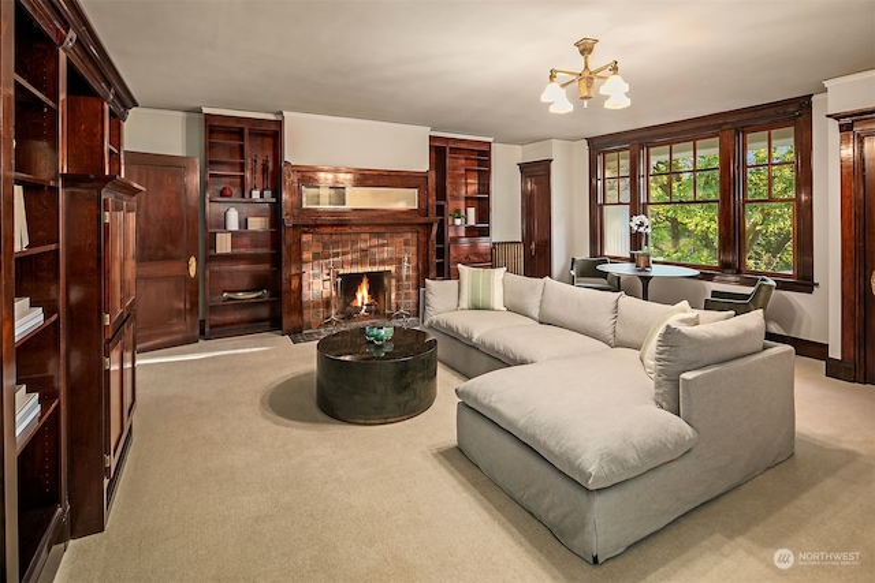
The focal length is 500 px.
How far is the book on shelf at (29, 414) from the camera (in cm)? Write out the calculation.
Opposite edges: (19, 385), (20, 436)
Actual size ≈ 18.6 cm
Size in pixels = √((20 - 19)² + (436 - 385)²) = 51 px
Distance = focal length × actual size / size in pixels = 500 × 18.6 / 51 = 182.4 cm
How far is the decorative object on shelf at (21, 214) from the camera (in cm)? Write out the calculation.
Opposite edges: (19, 185), (22, 250)
Actual size ≈ 24.6 cm
Size in pixels = √((22 - 19)² + (250 - 185)²) = 65 px
Distance = focal length × actual size / size in pixels = 500 × 24.6 / 65 = 189.2 cm
